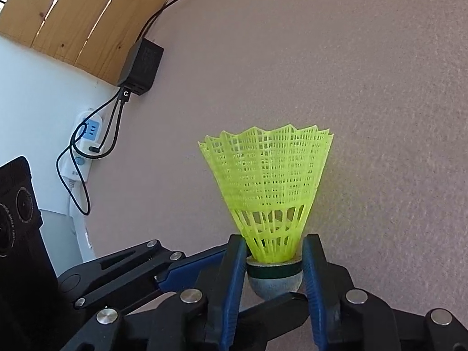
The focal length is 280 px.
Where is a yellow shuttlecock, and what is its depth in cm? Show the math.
Position in the image: (267, 176)
Endpoints: (265, 130), (273, 262)
Span in pixels = √((273 - 265)² + (262 - 130)²) = 132 px
True span ≈ 5.9 cm
Distance = focal length × true span / span in pixels = 280 × 5.9 / 132 = 12.5 cm
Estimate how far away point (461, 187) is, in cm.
10.5
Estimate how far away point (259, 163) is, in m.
0.124
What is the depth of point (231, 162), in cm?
12.8
